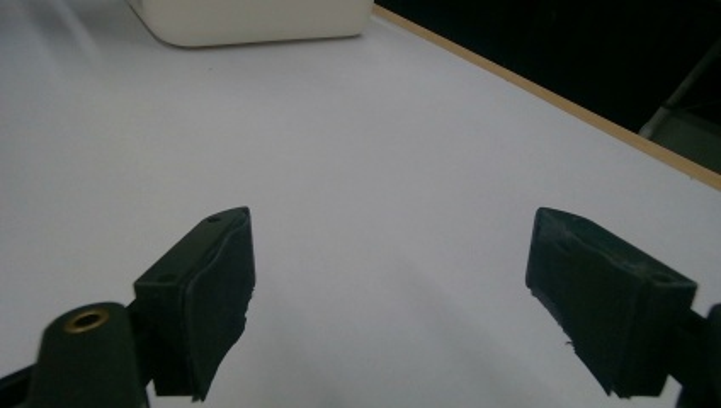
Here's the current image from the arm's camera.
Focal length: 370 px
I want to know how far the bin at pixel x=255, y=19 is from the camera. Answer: The estimated depth of the bin at pixel x=255, y=19 from the camera is 0.354 m.
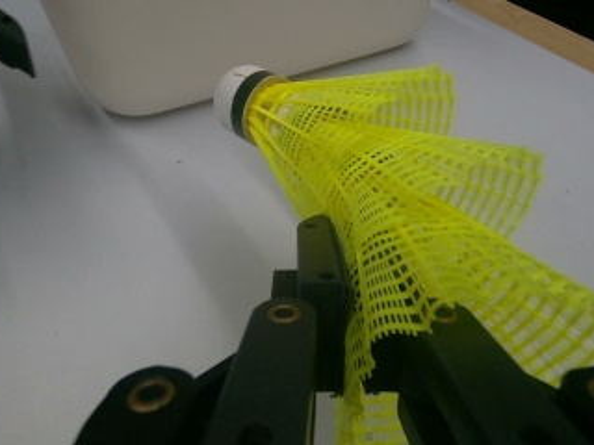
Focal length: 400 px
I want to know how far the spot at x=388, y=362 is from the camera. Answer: The estimated depth of the spot at x=388, y=362 from the camera is 0.070 m.
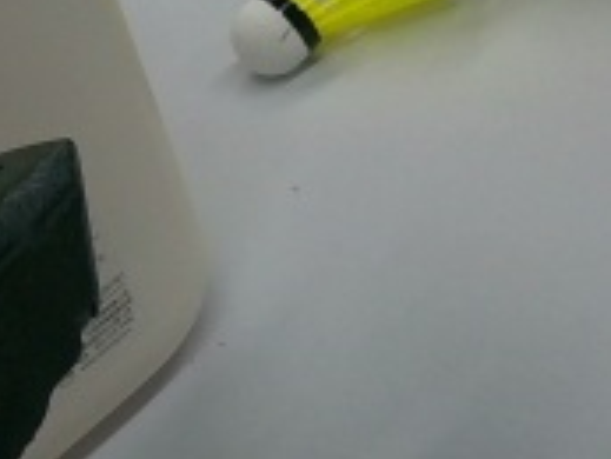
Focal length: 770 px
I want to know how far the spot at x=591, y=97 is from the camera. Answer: The estimated depth of the spot at x=591, y=97 from the camera is 0.222 m.
